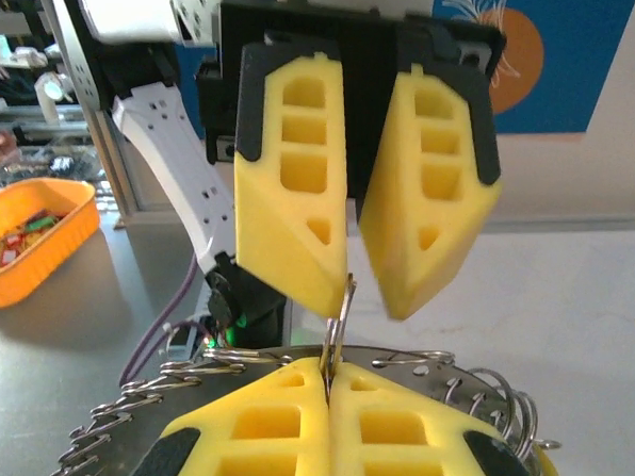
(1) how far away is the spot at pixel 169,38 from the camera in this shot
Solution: 304mm
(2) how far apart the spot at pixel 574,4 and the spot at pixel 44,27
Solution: 793mm
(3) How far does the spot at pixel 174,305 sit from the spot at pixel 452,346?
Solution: 361mm
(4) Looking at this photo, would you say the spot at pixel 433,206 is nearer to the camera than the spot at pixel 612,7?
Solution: yes
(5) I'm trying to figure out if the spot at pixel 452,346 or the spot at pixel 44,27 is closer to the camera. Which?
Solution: the spot at pixel 452,346
